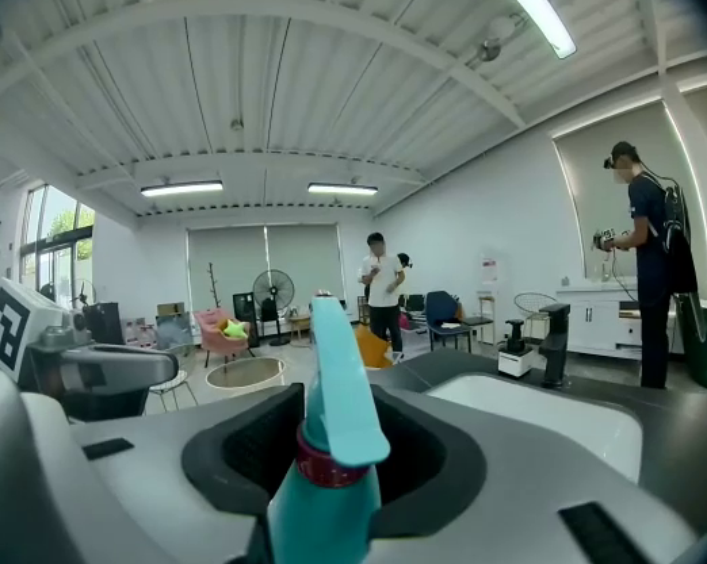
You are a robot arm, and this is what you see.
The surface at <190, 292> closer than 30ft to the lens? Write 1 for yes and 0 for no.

1

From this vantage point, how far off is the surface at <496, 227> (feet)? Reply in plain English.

9ft, roughly.

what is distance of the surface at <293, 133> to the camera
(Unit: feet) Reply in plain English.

Depth: 7ft.

